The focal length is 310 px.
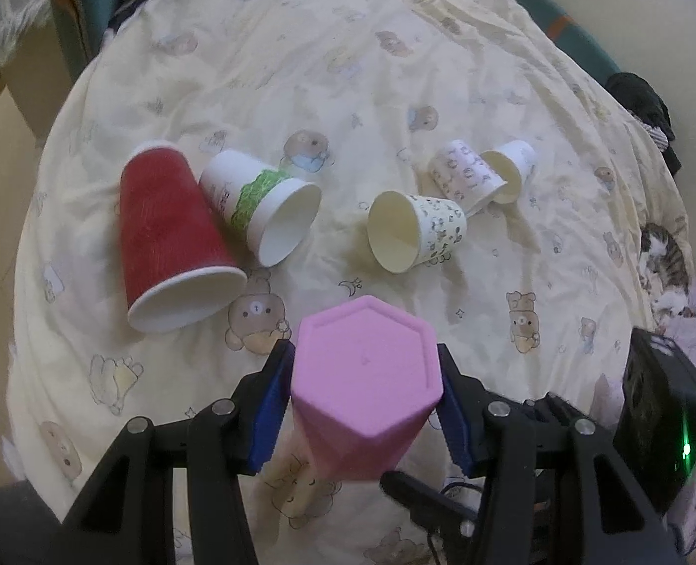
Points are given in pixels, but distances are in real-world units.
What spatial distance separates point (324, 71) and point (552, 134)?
439mm

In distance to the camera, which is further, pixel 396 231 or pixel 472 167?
pixel 472 167

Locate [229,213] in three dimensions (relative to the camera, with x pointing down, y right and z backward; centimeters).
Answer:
(-4.8, -8.3, -19.8)

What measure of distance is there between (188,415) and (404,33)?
0.60 m

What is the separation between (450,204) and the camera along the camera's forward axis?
258 millimetres

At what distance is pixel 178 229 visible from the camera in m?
0.16

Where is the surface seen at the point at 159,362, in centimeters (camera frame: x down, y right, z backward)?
(6.0, -14.0, -19.0)

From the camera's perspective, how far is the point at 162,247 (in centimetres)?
14.9

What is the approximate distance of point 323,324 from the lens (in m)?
0.10

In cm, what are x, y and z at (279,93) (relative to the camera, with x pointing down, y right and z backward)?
(-21.3, -8.0, -29.2)

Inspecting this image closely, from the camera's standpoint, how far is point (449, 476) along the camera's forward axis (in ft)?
0.73

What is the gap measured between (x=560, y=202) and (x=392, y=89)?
307 millimetres

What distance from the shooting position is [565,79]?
511mm

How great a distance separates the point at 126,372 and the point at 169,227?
11.6cm

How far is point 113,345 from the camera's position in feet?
0.58

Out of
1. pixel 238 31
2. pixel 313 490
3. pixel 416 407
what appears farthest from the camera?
pixel 238 31

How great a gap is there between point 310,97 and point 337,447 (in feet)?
1.12

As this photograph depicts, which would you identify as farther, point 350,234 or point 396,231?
point 350,234

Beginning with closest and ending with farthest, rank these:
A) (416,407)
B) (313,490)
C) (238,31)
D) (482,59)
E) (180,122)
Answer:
(416,407) → (313,490) → (180,122) → (238,31) → (482,59)

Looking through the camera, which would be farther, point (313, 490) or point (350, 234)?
point (350, 234)

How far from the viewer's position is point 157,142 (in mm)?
183

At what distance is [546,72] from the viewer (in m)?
0.49

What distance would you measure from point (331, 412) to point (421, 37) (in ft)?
1.95
